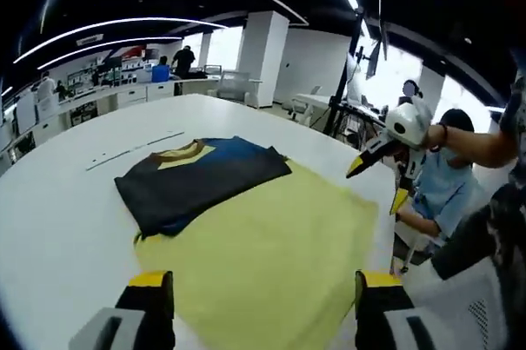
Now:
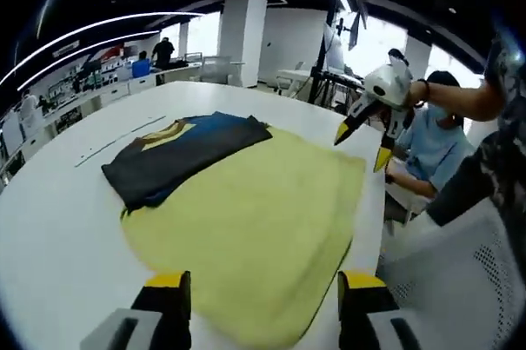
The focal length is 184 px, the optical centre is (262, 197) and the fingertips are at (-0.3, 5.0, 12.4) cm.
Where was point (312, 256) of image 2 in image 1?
[325, 301]
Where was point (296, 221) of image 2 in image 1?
[311, 265]
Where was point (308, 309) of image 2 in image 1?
[317, 349]
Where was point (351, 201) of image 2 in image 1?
[363, 248]
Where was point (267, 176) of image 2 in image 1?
[285, 217]
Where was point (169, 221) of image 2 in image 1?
[185, 253]
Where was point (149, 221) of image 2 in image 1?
[165, 250]
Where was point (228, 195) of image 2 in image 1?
[246, 234]
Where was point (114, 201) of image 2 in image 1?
[126, 221]
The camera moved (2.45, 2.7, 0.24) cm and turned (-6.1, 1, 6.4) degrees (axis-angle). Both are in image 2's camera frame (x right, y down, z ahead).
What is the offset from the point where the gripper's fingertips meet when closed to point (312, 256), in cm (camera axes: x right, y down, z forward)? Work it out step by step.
Same point in image 1: (325, 301)
Lens distortion: too large to triangulate
Depth by eye ≈ 18.2 cm
Right of the camera ≈ 5.3 cm
Down from the camera ≈ 6.3 cm
From the fingertips = (right, down, depth) − fingertips = (5.3, 6.3, 18.2) − (-0.3, 5.0, 12.4) = (5.6, 1.3, 5.8) cm
Is that point where the fingertips would close? no
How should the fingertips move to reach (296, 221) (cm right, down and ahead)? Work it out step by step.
Same point in image 1: (311, 265)
Lens distortion: too large to triangulate
Depth by eye ≈ 21.4 cm
Right of the camera = (x − centre x) × depth ÷ focal length = (296 − 262) × 21.4 ÷ 184 = 4.0 cm
Down from the camera = (y − centre y) × depth ÷ focal length = (221 − 197) × 21.4 ÷ 184 = 2.8 cm
From the fingertips = (right, down, depth) − fingertips = (4.0, 2.8, 21.4) − (-0.3, 5.0, 12.4) = (4.3, -2.2, 9.0) cm
Is that point where the fingertips would close? no
